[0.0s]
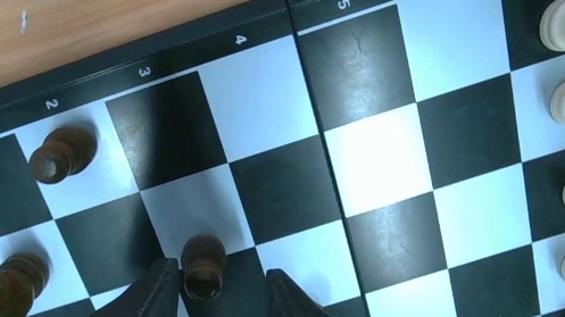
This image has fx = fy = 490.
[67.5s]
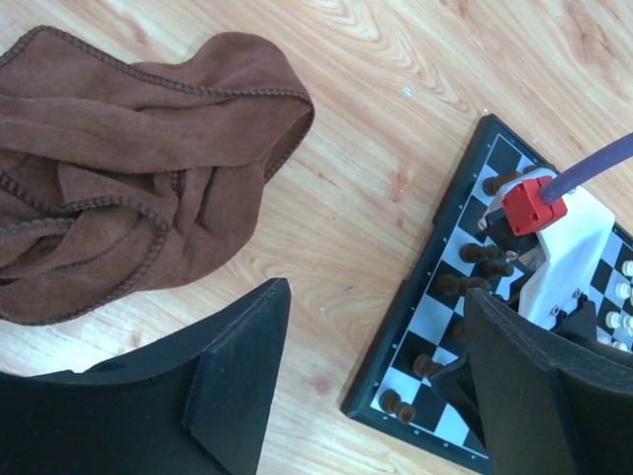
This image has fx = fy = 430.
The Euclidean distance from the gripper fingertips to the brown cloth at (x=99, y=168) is 19.1 cm.
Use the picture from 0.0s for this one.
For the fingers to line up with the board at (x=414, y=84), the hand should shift 6.2 cm right.
